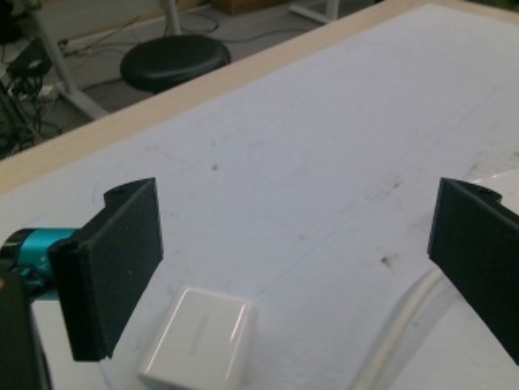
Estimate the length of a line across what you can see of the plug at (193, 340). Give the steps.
Actual size ≈ 4.4 cm
Opposite edges: (162, 333), (247, 352)
Size in the image = √((247 - 162)² + (352 - 333)²) = 87 px
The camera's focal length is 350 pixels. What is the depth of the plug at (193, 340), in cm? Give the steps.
Depth = focal length × actual size / size in the image = 350 × 4.4 / 87 = 17.7 cm
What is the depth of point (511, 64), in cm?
42.8
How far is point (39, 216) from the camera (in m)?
0.265
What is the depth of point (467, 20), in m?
0.531
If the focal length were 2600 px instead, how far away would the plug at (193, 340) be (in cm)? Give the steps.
Depth = focal length × actual size / size in the image = 2600 × 4.4 / 87 = 131.5 cm
